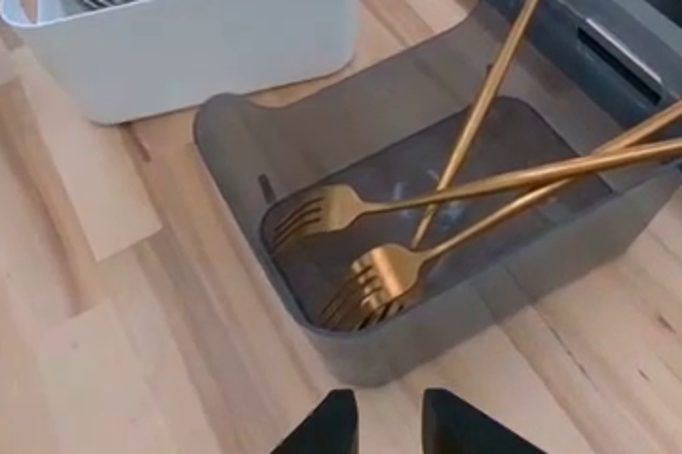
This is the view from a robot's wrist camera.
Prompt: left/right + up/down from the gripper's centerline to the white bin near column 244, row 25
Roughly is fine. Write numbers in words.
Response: Six centimetres to the left; eight centimetres up

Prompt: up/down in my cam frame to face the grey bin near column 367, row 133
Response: Up

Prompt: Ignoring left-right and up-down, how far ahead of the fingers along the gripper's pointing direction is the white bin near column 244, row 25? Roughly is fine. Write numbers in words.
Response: Twenty-seven centimetres

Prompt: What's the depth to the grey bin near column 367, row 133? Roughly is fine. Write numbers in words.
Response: Thirty-four centimetres

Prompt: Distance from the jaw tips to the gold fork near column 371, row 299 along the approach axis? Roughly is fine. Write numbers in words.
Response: Seventeen centimetres

